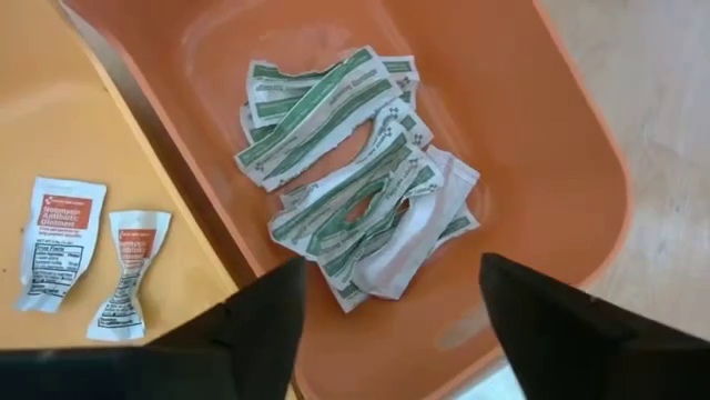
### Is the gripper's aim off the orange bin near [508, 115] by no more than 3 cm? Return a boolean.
false

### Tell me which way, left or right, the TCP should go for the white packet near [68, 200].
left

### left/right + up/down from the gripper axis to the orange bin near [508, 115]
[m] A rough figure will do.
0.06 m right and 0.04 m up

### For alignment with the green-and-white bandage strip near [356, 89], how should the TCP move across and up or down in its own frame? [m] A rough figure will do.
0.01 m left and 0.05 m up

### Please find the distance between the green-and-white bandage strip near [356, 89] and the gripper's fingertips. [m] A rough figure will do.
0.10 m

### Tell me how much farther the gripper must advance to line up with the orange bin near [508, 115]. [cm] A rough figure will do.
7 cm

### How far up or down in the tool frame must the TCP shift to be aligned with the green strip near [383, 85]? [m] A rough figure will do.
0.05 m up

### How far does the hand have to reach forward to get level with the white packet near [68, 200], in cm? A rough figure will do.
6 cm

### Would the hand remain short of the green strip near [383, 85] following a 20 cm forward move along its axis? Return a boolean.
false

